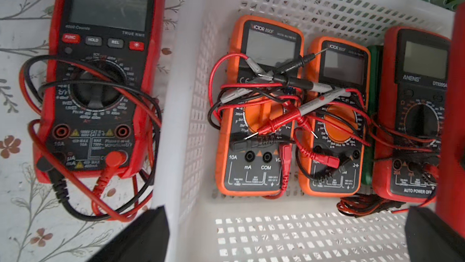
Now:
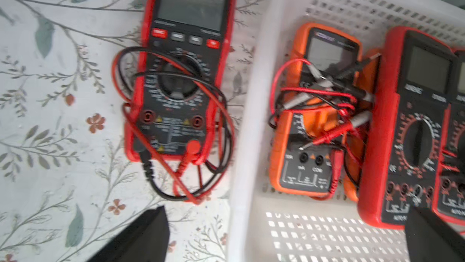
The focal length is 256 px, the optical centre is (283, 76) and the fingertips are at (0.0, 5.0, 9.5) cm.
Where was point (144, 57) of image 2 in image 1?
[53, 66]
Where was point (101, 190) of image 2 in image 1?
[20, 221]
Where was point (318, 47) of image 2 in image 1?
[255, 40]
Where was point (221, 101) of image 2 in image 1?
[150, 107]
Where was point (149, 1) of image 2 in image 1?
[57, 5]
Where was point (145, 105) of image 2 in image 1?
[57, 119]
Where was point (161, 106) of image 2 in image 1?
[78, 119]
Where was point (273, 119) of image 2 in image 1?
[216, 119]
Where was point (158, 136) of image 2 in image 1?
[76, 152]
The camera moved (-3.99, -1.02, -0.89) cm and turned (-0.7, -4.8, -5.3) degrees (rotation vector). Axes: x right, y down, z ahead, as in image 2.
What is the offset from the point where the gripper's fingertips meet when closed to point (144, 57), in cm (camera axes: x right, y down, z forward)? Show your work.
In image 1: (53, 66)
Lens distortion: small
With the camera's turn undone = (53, 66) rotated by (0.7, 4.8, 5.3) degrees = (91, 45)
Shift in x = 91 - 144 = -53 px
Pixels from centre = 91 - 283 = -192 px
Depth = (focal length * move right - pixels from centre * move ahead) / shift = (256 * (-3.99) - (-192) * (-0.89)) / (-53) = (-1021.44 - 170.88) / (-53) = -1192.32 / (-53) = 22.5 cm
Right of the camera = (x - centre x) * depth / focal length = (144 - 283) * 22.5 / 256 = -12.2 cm
Down from the camera = (y - centre y) * depth / focal length = (57 - 76) * 22.5 / 256 = -1.7 cm
From the fingertips = (right, down, depth) - fingertips = (-12.2, -1.7, 22.5) - (0.0, 5.0, 9.5) = (-12.2, -6.7, 13.0) cm
Is that point where the fingertips would close? no
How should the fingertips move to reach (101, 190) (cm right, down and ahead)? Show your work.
In image 1: (20, 221)
Lens distortion: small
With the camera's turn undone = (20, 221) rotated by (0.7, 4.8, 5.3) degrees = (51, 184)
Shift in x = 51 - 101 = -50 px
Pixels from centre = 51 - 283 = -232 px
Depth = (focal length * move right - pixels from centre * move ahead) / shift = (256 * (-3.99) - (-232) * (-0.89)) / (-50) = (-1021.44 - 206.48) / (-50) = -1227.92 / (-50) = 24.6 cm
Right of the camera: about -17.5 cm
Down from the camera: about 10.3 cm
From the fingertips = (right, down, depth) - fingertips = (-17.5, 10.3, 24.6) - (0.0, 5.0, 9.5) = (-17.5, 5.3, 15.1) cm
Is that point where the fingertips would close? no
